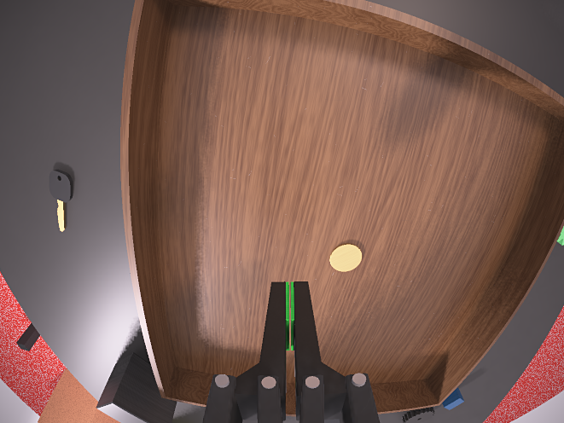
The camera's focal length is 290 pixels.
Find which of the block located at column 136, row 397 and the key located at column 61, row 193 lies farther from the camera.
The block, I'd say.

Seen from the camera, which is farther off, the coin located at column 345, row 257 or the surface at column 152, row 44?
The coin located at column 345, row 257 lies farther out.

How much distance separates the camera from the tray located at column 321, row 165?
Close to 0.163 m.

